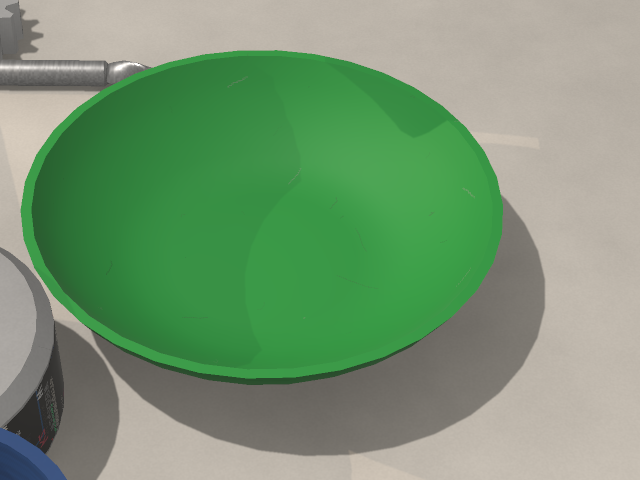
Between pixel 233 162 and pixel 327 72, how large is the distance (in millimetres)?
42

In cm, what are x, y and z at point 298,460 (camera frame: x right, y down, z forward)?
(-0.6, 5.9, 35.7)

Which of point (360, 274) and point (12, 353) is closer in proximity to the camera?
point (12, 353)

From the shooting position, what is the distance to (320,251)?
408 millimetres

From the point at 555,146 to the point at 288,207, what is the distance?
0.098 m

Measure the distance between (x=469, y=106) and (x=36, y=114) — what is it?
0.149 m

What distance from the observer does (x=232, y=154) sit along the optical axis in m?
0.433

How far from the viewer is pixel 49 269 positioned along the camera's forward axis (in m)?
0.364

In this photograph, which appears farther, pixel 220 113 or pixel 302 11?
pixel 302 11

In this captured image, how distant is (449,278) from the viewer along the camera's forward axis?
15.09 inches

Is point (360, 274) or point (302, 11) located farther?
point (302, 11)

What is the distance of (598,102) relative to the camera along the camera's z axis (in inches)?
18.57

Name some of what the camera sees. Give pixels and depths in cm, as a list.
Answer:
- bowl [262, 216]: 41.8 cm

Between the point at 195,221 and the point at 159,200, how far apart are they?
1.4 centimetres

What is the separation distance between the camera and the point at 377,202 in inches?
16.58

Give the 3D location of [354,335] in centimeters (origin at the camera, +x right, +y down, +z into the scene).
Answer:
(1.0, 2.7, 38.1)

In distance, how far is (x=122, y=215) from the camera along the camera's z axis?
411mm

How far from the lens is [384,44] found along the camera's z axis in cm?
49.2
